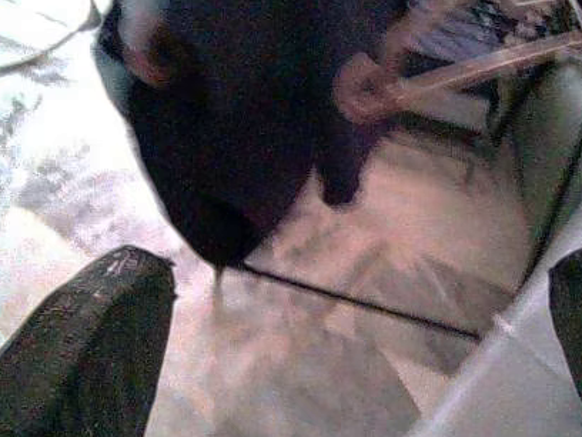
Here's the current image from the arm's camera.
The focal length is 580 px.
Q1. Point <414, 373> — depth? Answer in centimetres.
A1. About 101.2 cm

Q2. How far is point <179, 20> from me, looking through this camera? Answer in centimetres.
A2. About 35.6 cm

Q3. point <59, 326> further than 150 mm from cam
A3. No

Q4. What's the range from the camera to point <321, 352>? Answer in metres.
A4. About 1.015 m

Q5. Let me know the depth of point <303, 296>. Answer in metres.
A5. About 1.111 m

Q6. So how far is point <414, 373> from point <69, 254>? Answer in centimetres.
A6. About 66.7 cm

